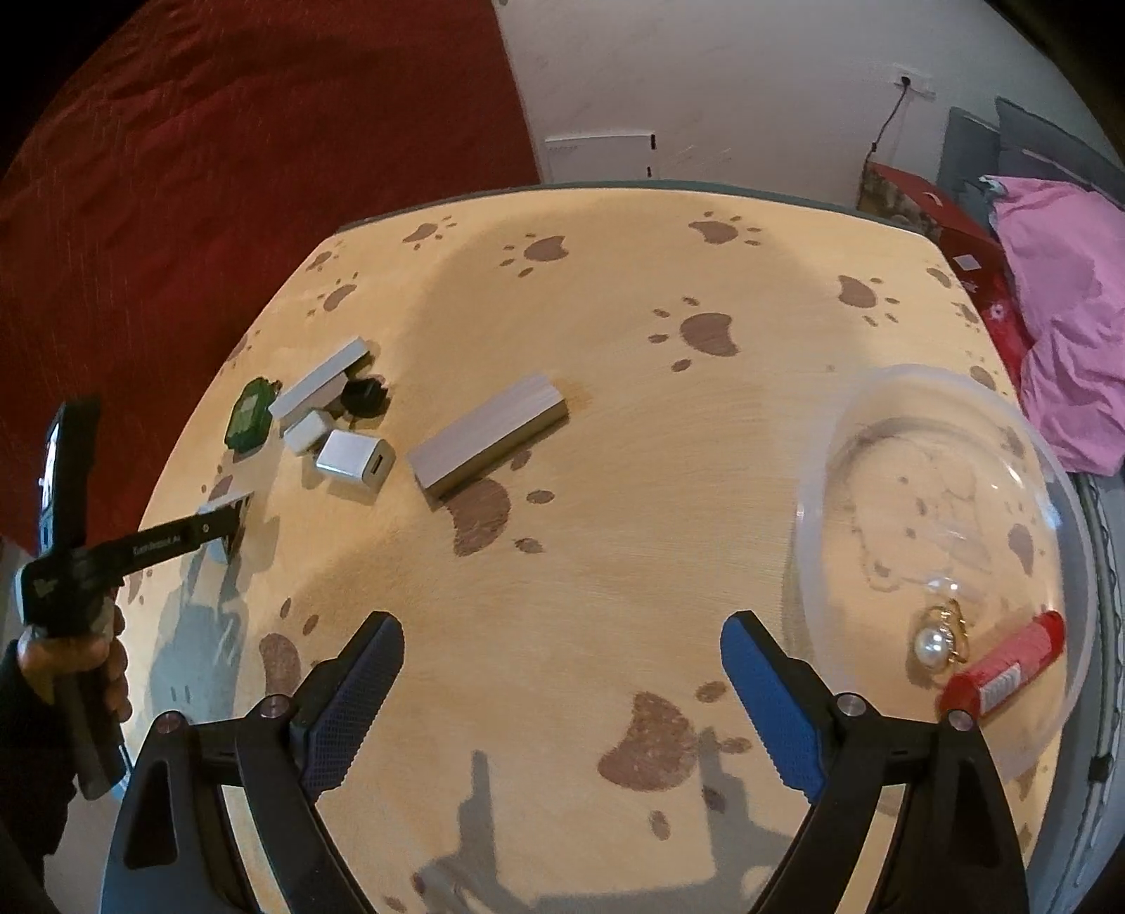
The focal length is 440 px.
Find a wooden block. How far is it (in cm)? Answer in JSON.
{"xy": [517, 414], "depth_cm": 22.8}
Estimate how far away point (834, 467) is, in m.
0.197
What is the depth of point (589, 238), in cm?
32.0
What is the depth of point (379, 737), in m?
0.176
